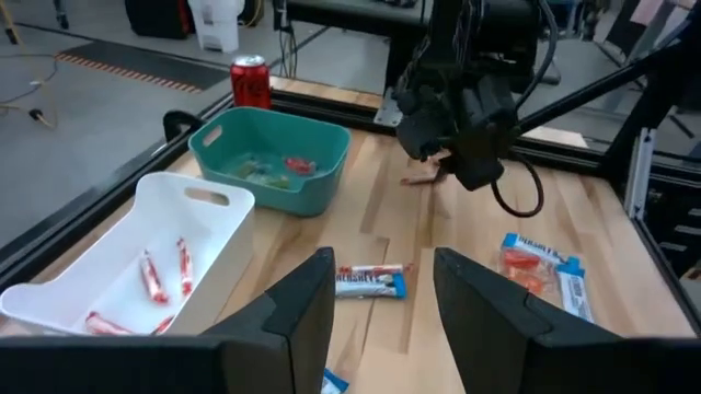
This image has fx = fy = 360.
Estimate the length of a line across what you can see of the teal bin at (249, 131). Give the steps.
Actual size: about 21.1 cm
Opposite edges: (189, 138), (339, 175)
Size in pixels = sqrt((339 - 189)^2 + (175 - 138)^2) = 154 px
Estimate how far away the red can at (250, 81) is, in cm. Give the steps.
Actual size: about 6.1 cm
Opposite edges: (232, 83), (268, 81)
Size in pixels = sqrt((268 - 232)^2 + (83 - 81)^2) = 36 px
Depth = focal length * actual size / size in pixels = 360 * 6.1 / 36 = 61.0 cm
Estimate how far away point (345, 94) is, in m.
0.800
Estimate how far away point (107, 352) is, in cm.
3.5
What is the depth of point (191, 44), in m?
3.501
